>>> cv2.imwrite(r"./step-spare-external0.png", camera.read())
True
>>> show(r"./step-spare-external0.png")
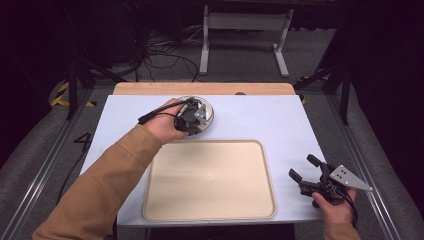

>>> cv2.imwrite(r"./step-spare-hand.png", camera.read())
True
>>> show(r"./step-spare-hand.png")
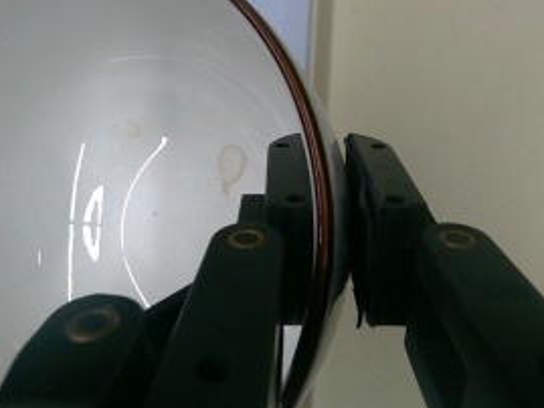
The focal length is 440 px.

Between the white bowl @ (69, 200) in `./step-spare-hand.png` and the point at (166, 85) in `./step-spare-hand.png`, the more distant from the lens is the white bowl @ (69, 200) in `./step-spare-hand.png`.
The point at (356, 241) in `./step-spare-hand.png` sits 9.2 cm from the camera.
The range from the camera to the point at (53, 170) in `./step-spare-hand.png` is 16.8 cm.
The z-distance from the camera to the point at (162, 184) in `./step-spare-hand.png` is 16.2 cm.
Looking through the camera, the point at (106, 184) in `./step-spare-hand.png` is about 16.8 cm away.
